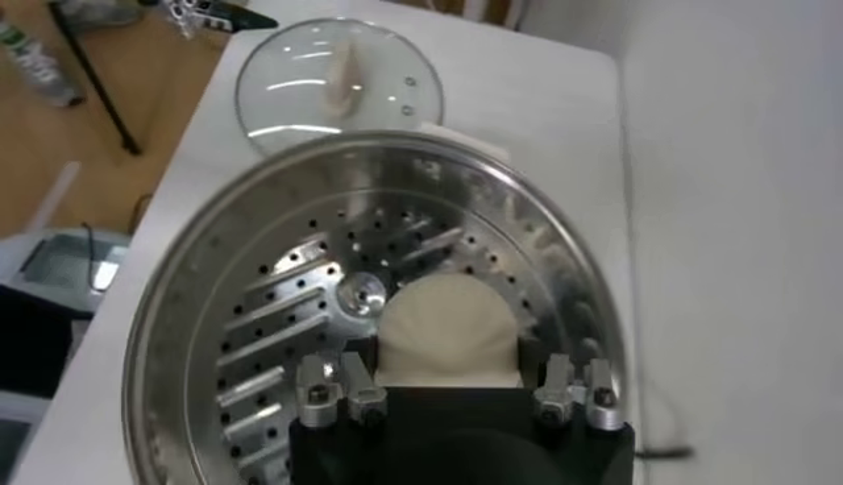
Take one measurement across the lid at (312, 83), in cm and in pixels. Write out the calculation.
Real span ≈ 27.5 cm
Opposite edges: (236, 97), (428, 63)
Span in pixels = √((428 - 236)² + (97 - 63)²) = 195 px
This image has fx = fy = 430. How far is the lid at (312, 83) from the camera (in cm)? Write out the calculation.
Distance from the camera = focal length × real span / span in pixels = 430 × 27.5 / 195 = 60.6 cm
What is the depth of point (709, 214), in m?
0.45
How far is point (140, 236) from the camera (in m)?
0.49
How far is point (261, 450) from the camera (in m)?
0.29
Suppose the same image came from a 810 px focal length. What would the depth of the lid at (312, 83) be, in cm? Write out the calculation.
Distance from the camera = focal length × real span / span in pixels = 810 × 27.5 / 195 = 114.2 cm
